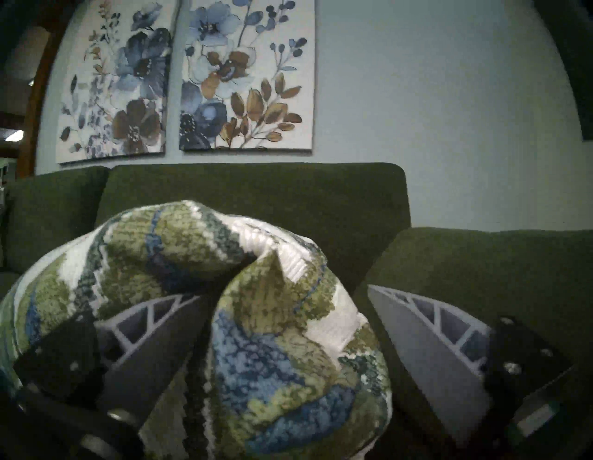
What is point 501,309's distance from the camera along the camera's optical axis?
178 mm

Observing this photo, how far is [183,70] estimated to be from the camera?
3.111 ft

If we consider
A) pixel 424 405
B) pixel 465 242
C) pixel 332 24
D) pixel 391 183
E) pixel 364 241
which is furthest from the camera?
pixel 332 24

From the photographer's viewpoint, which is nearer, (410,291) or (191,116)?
(410,291)

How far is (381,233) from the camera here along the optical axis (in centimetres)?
57.2

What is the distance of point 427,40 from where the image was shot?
86.5cm

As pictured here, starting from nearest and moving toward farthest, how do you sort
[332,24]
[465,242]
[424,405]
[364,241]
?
[424,405]
[465,242]
[364,241]
[332,24]

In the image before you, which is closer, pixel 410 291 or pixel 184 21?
pixel 410 291

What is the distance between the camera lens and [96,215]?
687 mm

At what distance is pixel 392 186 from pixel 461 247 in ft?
1.25

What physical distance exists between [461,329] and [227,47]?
1.26 m

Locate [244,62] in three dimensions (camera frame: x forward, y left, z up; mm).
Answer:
(923, 215, 738)

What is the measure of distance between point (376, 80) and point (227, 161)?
0.76 meters

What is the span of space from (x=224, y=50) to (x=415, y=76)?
876 mm

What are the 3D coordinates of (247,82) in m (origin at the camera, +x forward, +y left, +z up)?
(0.936, 0.199, 0.642)

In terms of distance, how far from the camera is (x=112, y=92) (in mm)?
983

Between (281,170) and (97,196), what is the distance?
660 mm

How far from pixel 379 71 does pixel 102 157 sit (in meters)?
1.43

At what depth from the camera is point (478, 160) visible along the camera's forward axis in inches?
36.48

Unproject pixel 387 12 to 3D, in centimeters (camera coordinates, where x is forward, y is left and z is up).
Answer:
(85.8, -44.7, 102.0)

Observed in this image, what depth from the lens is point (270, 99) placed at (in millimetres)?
942

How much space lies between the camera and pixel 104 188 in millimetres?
714
